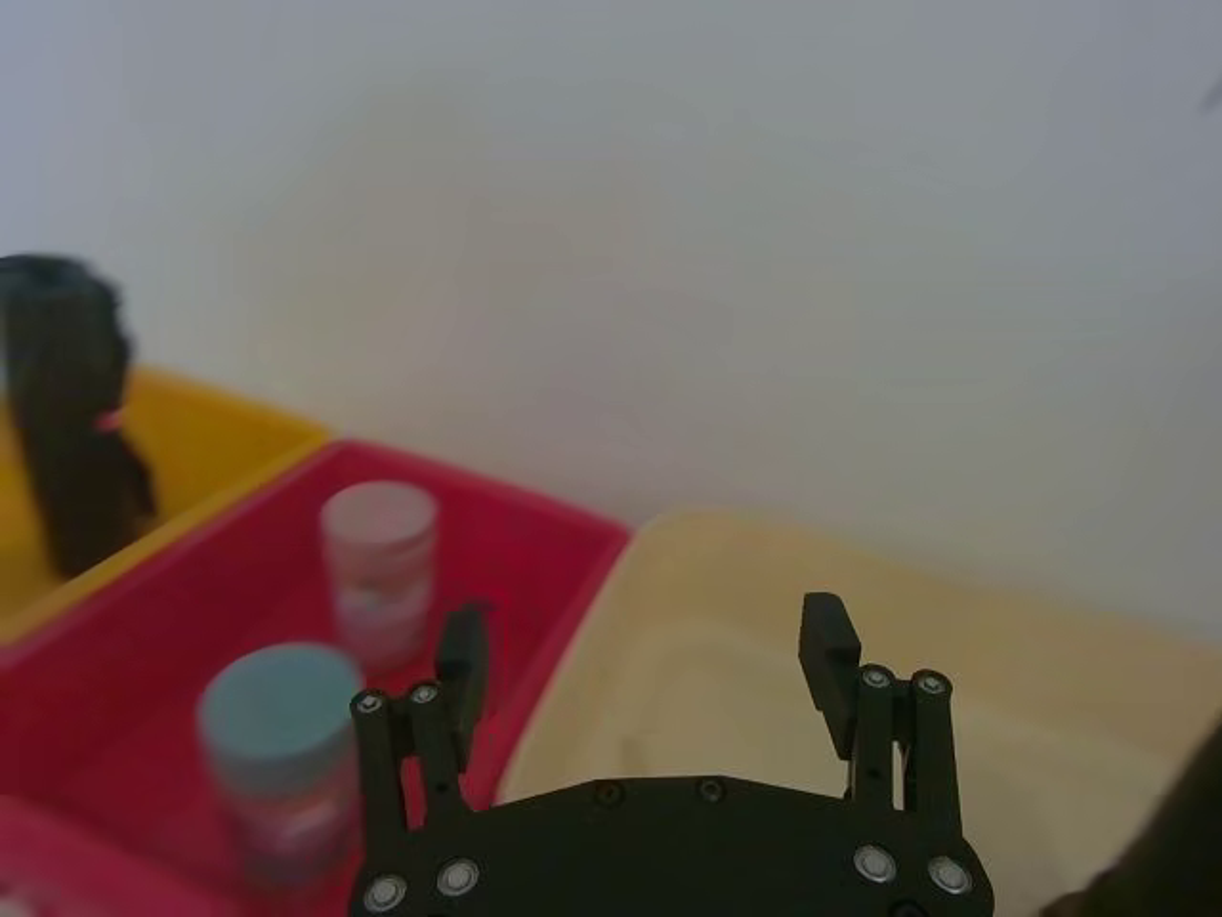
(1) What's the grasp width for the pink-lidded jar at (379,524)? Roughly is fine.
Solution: About 0.05 m.
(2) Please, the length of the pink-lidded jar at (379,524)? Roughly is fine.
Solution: About 0.09 m.
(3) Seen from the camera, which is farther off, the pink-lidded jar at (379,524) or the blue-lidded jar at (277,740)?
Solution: The pink-lidded jar.
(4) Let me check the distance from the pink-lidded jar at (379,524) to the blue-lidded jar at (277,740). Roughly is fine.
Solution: About 0.12 m.
